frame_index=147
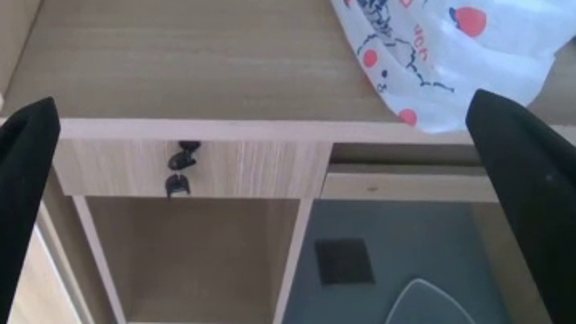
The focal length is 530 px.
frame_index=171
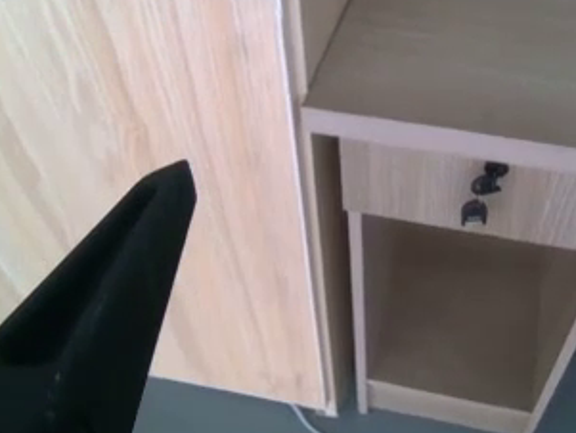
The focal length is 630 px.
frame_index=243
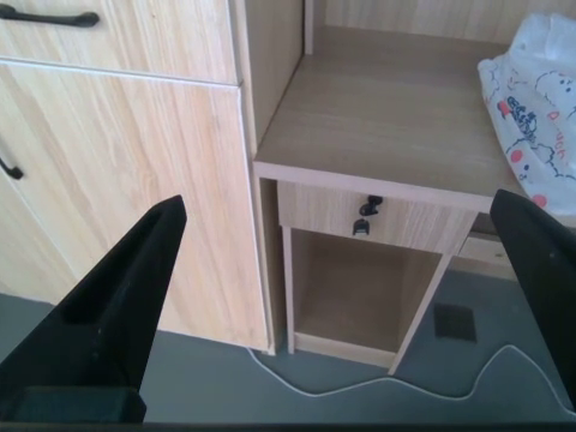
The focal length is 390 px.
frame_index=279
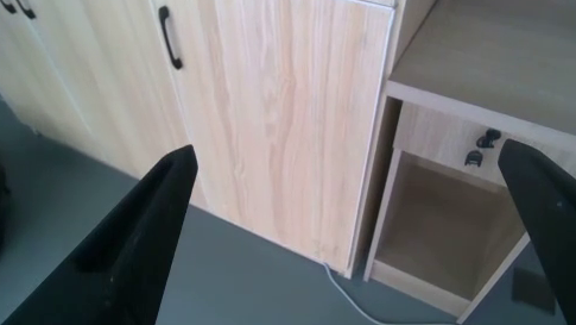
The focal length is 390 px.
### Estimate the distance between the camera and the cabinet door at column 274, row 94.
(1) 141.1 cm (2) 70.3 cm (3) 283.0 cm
2

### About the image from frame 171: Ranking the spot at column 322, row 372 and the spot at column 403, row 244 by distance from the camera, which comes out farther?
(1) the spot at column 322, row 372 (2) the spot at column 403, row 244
2

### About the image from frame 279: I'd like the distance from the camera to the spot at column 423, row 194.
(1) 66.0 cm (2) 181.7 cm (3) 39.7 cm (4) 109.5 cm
4

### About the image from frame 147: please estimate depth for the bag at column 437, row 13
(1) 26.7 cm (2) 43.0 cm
2

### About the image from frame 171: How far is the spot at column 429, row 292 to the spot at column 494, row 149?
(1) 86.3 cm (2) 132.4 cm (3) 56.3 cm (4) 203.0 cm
3

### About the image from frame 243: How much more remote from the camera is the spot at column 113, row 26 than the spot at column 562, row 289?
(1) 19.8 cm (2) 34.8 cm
2

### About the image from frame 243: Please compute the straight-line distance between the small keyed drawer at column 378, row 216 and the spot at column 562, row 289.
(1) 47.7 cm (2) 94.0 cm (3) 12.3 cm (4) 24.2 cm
1

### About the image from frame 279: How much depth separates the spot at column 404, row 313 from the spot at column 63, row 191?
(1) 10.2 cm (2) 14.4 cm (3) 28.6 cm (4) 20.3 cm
3

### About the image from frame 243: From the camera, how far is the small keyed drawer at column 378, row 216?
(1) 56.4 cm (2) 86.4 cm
1

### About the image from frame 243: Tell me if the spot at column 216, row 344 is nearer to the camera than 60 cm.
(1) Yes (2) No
2

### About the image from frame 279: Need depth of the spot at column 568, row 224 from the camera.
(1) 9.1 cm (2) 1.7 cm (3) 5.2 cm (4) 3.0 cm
1

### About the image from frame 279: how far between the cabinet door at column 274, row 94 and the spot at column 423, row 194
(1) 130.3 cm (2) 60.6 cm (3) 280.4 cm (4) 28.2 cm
2

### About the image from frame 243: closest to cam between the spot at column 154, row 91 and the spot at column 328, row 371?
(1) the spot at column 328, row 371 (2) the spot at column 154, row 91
2

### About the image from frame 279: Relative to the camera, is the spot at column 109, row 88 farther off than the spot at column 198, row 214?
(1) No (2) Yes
1

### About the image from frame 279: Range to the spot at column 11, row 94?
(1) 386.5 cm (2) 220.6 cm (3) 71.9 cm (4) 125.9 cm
4

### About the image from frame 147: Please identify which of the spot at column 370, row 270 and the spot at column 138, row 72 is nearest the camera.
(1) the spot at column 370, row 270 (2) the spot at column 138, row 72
2

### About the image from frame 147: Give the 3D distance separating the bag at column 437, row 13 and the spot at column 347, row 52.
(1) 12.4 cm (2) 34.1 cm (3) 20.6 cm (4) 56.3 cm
1

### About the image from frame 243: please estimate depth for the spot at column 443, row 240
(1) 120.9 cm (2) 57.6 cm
2

